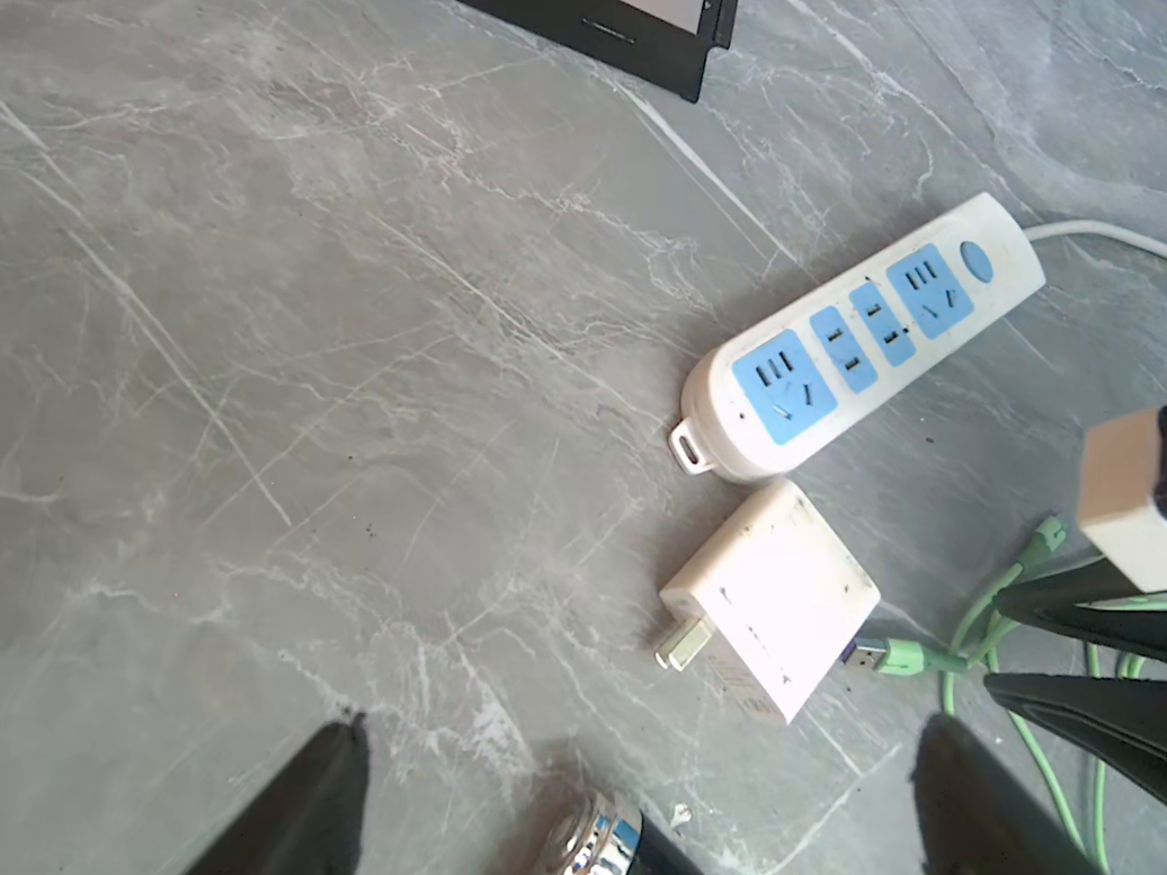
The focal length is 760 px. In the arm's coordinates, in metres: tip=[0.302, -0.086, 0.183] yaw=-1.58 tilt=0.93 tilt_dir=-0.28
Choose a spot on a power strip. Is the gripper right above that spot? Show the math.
Power strip: pixel (769, 402)
Where the gripper would land: (467, 718)
Offset right in the picture ≈ 0.098 m
Offset up in the picture ≈ 0.099 m
Picture right, in the arm's axes = (cos(yaw), sin(yaw)) = (cos(-1.58), sin(-1.58)) = (-0.009, -1.000)
Picture up, in the arm's axes = (-sin(yaw), cos(yaw)) = (1.000, -0.009)
Move = offset right × picture right + offset up × picture up = 0.098 × (-0.009, -1.000) + 0.099 × (1.000, -0.009) = (0.098, -0.099) m
Goal = tip + move = (0.302, -0.086) + (0.098, -0.099) = (0.400, -0.185) m
Length of the move = √(0.098² + (-0.099)²) = 0.139 m
Lined up (within 0.02 m)? 0.139 ≥ 0.02, so no
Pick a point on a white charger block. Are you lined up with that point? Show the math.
White charger block: pixel (769, 594)
Where the gripper would land: (467, 718)
Offset right in the picture ≈ 0.093 m
Offset up in the picture ≈ 0.035 m
Picture right, in the arm's axes = (cos(yaw), sin(yaw)) = (cos(-1.58), sin(-1.58)) = (-0.009, -1.000)
Picture up, in the arm's axes = (-sin(yaw), cos(yaw)) = (1.000, -0.009)
Move = offset right × picture right + offset up × picture up = 0.093 × (-0.009, -1.000) + 0.035 × (1.000, -0.009) = (0.034, -0.093) m
Goal = tip + move = (0.302, -0.086) + (0.034, -0.093) = (0.336, -0.179) m
Length of the move = √(0.034² + (-0.093)²) = 0.099 m
Lined up (within 0.02 m)? 0.099 ≥ 0.02, so no
